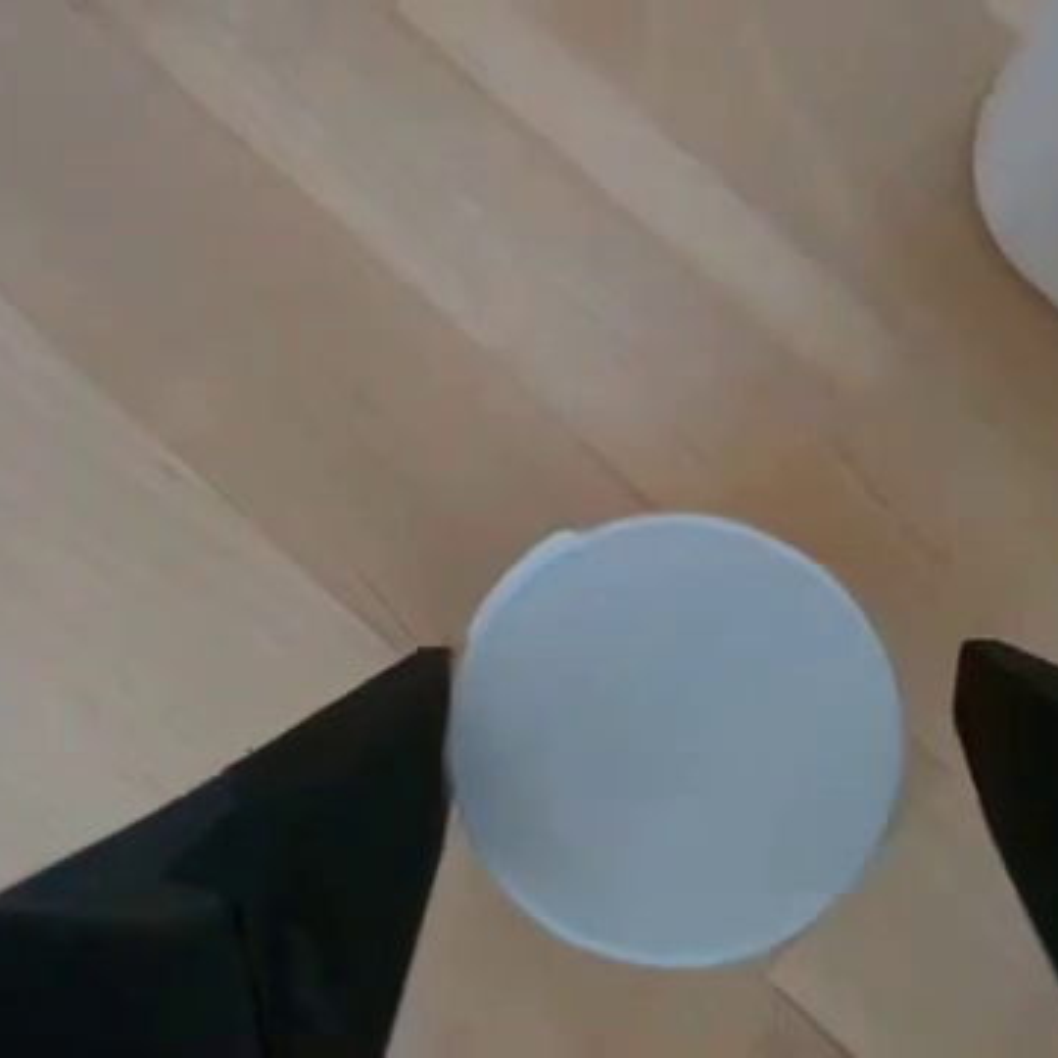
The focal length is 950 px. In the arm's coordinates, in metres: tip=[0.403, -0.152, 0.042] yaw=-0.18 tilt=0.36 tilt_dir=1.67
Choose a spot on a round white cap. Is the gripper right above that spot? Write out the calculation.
Round white cap: at (677, 739)
Spot straight below the gripper: (711, 687)
Offset right in the picture ≈ -0.003 m
Offset up in the picture ≈ -0.002 m
Picture right, in the arm's axes = (cos(yaw), sin(yaw)) = (cos(-0.18), sin(-0.18)) = (0.984, -0.179)
Picture up, in the arm's axes = (-sin(yaw), cos(yaw)) = (0.179, 0.984)
Move = offset right * picture right + offset up * picture up = -0.003 * (0.984, -0.179) + (-0.002) * (0.179, 0.984) = (-0.003, -0.001) m
Target = tip + move = (0.403, -0.152) + (-0.003, -0.001) = (0.400, -0.153) m
Length of the move = sqrt((-0.003)^2 + (-0.001)^2) = 0.003 m
Lined up (within 0.02 m)? 0.003 < 0.02, so yes
